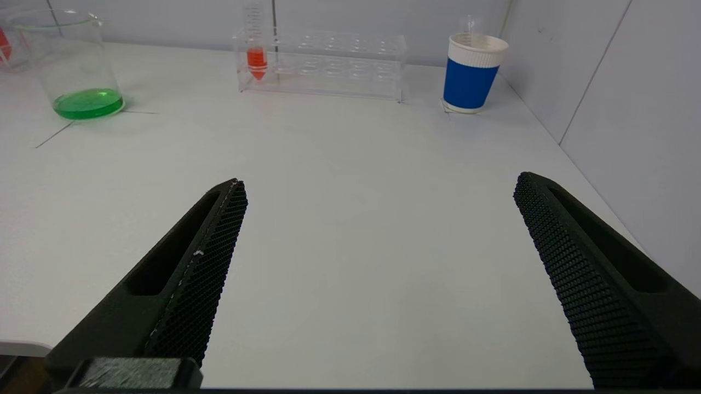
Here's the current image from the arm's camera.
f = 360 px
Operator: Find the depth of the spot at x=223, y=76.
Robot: 55.3 centimetres.
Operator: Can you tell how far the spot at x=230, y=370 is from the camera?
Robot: 20.7 centimetres.
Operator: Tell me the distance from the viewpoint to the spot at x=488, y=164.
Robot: 40.0 centimetres.
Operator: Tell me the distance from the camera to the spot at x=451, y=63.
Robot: 47.6 centimetres.
